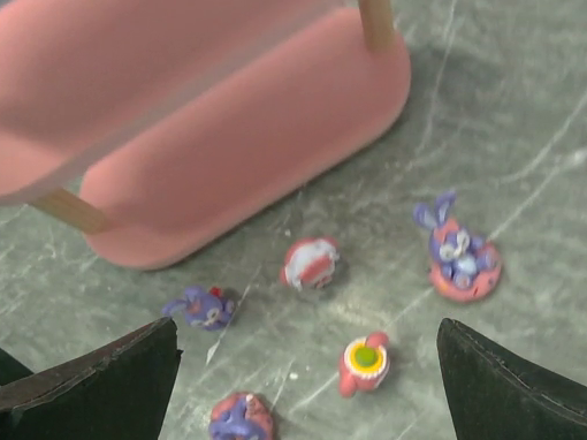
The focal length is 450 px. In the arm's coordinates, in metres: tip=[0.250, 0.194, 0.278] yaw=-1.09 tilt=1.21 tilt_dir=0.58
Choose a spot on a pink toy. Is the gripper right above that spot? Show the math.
Pink toy: at (364, 359)
Going straight down, the gripper lands at: (396, 390)
Error right in the picture ≈ -0.017 m
Error up in the picture ≈ 0.019 m
Picture right, in the arm's axes = (cos(yaw), sin(yaw)) = (cos(-1.09), sin(-1.09)) = (0.462, -0.887)
Picture up, in the arm's axes = (-sin(yaw), cos(yaw)) = (0.887, 0.462)
Move = error right * picture right + error up * picture up = -0.017 * (0.462, -0.887) + 0.019 * (0.887, 0.462) = (0.009, 0.024) m
Target = tip + move = (0.250, 0.194) + (0.009, 0.024) = (0.259, 0.218) m
Distance to move = sqrt(0.009^2 + 0.024^2) = 0.026 m
Lined up (within 0.02 m)? 0.026 >= 0.02, so no
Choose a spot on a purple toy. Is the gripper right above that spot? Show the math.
Purple toy: at (207, 310)
Going straight down, the gripper lands at: (396, 390)
Error right in the picture ≈ -0.159 m
Error up in the picture ≈ 0.068 m
Picture right, in the arm's axes = (cos(yaw), sin(yaw)) = (cos(-1.09), sin(-1.09)) = (0.462, -0.887)
Picture up, in the arm's axes = (-sin(yaw), cos(yaw)) = (0.887, 0.462)
Move = error right * picture right + error up * picture up = -0.159 * (0.462, -0.887) + 0.068 * (0.887, 0.462) = (-0.013, 0.172) m
Target = tip + move = (0.250, 0.194) + (-0.013, 0.172) = (0.237, 0.366) m
Distance to move = sqrt((-0.013)^2 + 0.172^2) = 0.172 m
Lined up (within 0.02 m)? 0.172 >= 0.02, so no
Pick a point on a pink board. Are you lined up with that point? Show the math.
Pink board: at (218, 104)
Going straight down, the gripper lands at: (396, 390)
Error right in the picture ≈ -0.176 m
Error up in the picture ≈ 0.304 m
Picture right, in the arm's axes = (cos(yaw), sin(yaw)) = (cos(-1.09), sin(-1.09)) = (0.462, -0.887)
Picture up, in the arm's axes = (-sin(yaw), cos(yaw)) = (0.887, 0.462)
Move = error right * picture right + error up * picture up = -0.176 * (0.462, -0.887) + 0.304 * (0.887, 0.462) = (0.188, 0.297) m
Target = tip + move = (0.250, 0.194) + (0.188, 0.297) = (0.438, 0.491) m
Distance to move = sqrt(0.188^2 + 0.297^2) = 0.352 m
Lined up (within 0.02 m)? 0.352 >= 0.02, so no
